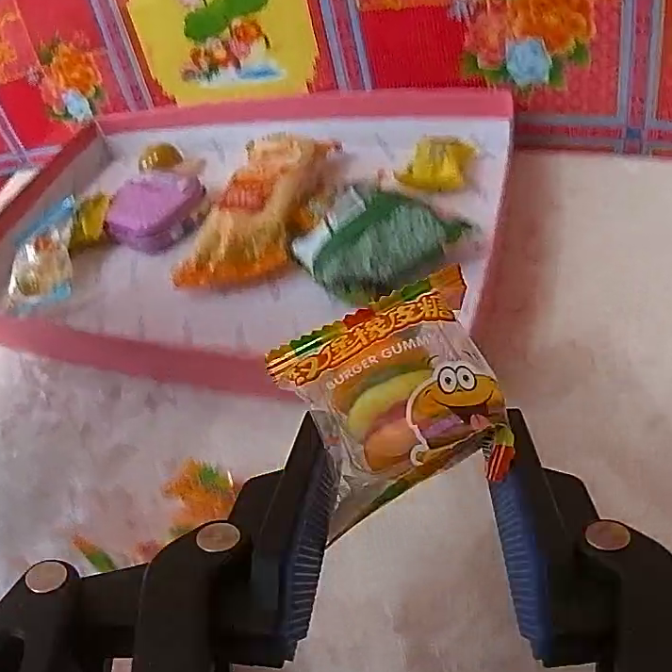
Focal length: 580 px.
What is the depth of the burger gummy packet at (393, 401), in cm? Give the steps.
Real size: about 3.5 cm
Endpoints: (319, 430), (487, 365)
Apparent size = sqrt((487 - 319)^2 + (430 - 365)^2) = 180 px
Depth = focal length * real size / apparent size = 580 * 3.5 / 180 = 11.3 cm
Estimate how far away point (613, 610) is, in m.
0.065
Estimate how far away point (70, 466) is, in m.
0.183
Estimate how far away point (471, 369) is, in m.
0.111
